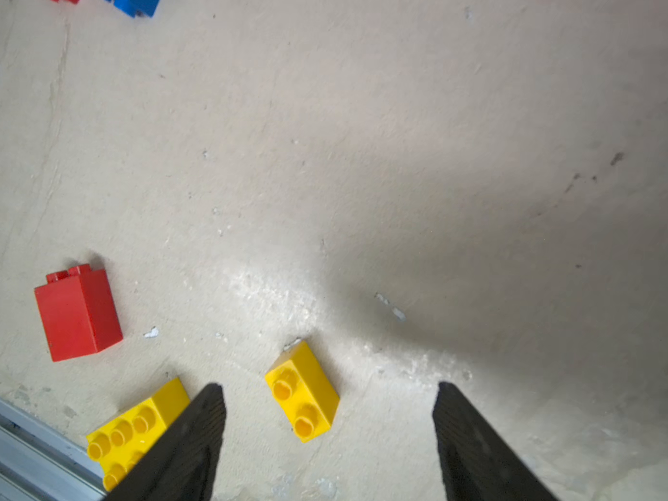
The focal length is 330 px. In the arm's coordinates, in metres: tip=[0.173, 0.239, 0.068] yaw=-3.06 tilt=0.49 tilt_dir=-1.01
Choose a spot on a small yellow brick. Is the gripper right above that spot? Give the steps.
Small yellow brick: at (302, 397)
Where the gripper would land: (356, 332)
Error right in the picture ≈ -0.020 m
Error up in the picture ≈ -0.021 m
Picture right, in the arm's axes = (cos(yaw), sin(yaw)) = (cos(-3.06), sin(-3.06)) = (-0.997, -0.082)
Picture up, in the arm's axes = (-sin(yaw), cos(yaw)) = (0.082, -0.997)
Move = error right × picture right + error up × picture up = -0.020 × (-0.997, -0.082) + (-0.021) × (0.082, -0.997) = (0.018, 0.023) m
Target = tip + move = (0.173, 0.239) + (0.018, 0.023) = (0.191, 0.262) m
Length of the move = √(0.018² + 0.023²) = 0.029 m
Lined up (within 0.02 m)? 0.029 ≥ 0.02, so no
